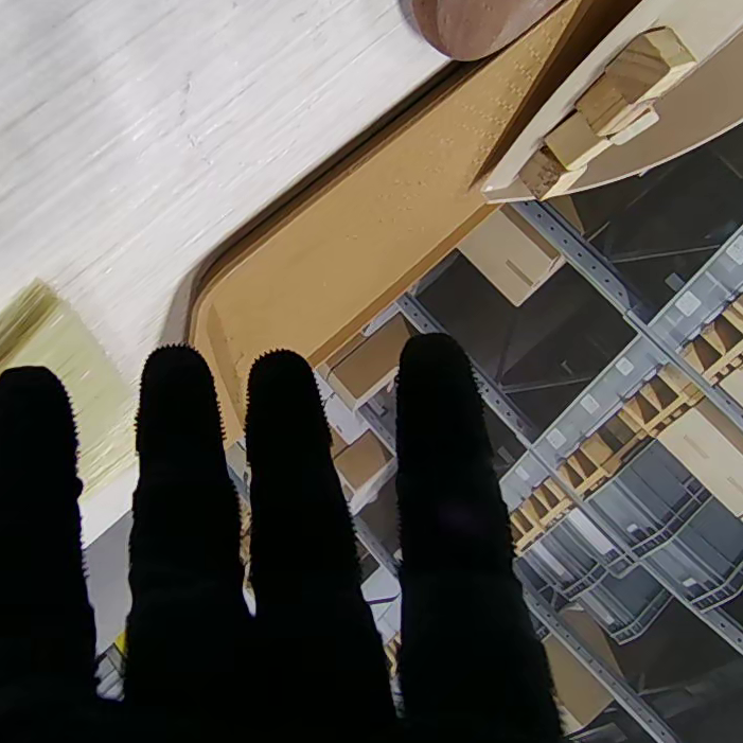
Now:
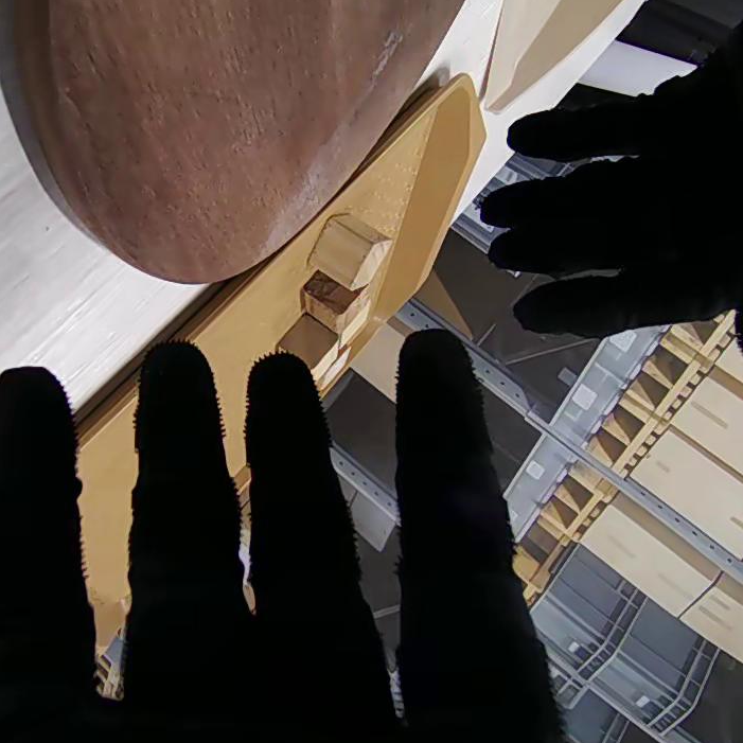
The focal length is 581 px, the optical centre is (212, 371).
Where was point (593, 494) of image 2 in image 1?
[678, 396]
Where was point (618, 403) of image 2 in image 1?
[721, 313]
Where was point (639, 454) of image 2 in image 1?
[733, 365]
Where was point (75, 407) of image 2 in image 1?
[315, 167]
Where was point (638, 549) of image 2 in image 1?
[713, 451]
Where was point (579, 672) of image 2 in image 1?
[633, 549]
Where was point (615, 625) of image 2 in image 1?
[675, 515]
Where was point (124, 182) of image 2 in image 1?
out of view
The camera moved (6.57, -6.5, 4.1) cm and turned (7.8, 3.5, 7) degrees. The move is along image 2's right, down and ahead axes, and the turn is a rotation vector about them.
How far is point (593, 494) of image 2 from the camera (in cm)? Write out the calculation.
Same point in image 1: (678, 396)
Lens distortion: small
Corrected for the turn = (678, 396) rotated by (-7.8, -3.5, -7) degrees = (630, 420)
Disparity in y = 420 - 494 = -74 px
Pixels from centre = 420 - 371 = 49 px
Depth = (focal length * move down - pixels from centre * move ahead) / disparity = (581 * (-6.5) - 49 * 4.1) / (-74) = (-3776.5 - 200.9) / (-74) = -3977.4 / (-74) = 53.7 cm
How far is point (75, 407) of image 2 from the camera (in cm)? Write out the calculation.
Same point in image 1: (315, 167)
Lens distortion: small
Corrected for the turn = (315, 167) rotated by (-7.8, -3.5, -7) degrees = (256, 245)
Disparity in x = 256 - 75 = 181 px
Pixels from centre = 256 - 212 = 44 px
Depth = (focal length * move right - pixels from centre * move ahead) / disparity = (581 * 6.57 - 44 * 4.1) / 181 = (3817.17 - 180.4) / 181 = 3636.77 / 181 = 20.1 cm
